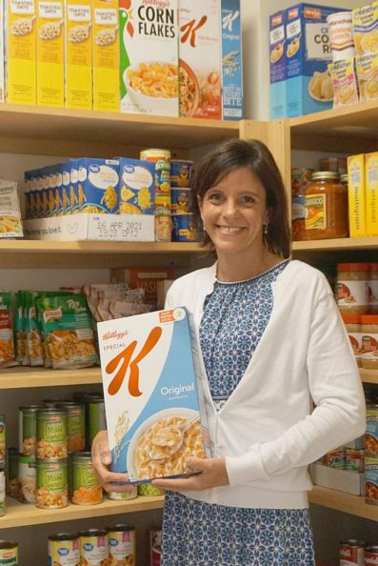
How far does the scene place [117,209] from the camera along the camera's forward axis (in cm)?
249

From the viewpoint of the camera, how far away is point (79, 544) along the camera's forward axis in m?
2.55

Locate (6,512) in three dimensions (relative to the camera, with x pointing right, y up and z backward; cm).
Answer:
(-48, -61, -243)

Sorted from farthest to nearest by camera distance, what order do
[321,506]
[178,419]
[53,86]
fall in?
[321,506], [53,86], [178,419]

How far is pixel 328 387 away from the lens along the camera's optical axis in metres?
1.94

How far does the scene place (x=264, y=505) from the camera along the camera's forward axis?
1.98 metres

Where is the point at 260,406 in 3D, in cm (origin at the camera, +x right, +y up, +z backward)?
(15, -26, -198)

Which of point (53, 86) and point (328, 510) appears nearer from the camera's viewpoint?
point (53, 86)

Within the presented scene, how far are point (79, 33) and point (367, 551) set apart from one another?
160 cm

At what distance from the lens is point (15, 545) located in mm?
2449

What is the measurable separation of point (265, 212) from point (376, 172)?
462 mm

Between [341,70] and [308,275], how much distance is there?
762 millimetres

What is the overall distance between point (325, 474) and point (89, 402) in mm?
705

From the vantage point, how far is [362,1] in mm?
3035

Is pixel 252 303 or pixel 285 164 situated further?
pixel 285 164

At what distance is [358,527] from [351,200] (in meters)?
1.15

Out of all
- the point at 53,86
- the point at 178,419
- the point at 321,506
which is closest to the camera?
the point at 178,419

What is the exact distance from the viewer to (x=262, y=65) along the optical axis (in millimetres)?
2831

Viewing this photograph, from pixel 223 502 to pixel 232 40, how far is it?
1.41 meters

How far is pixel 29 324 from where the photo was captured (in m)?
2.68

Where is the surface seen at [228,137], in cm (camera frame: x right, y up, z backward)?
(12, 45, -286)

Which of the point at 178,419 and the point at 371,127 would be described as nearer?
the point at 178,419

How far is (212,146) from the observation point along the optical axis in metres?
3.04
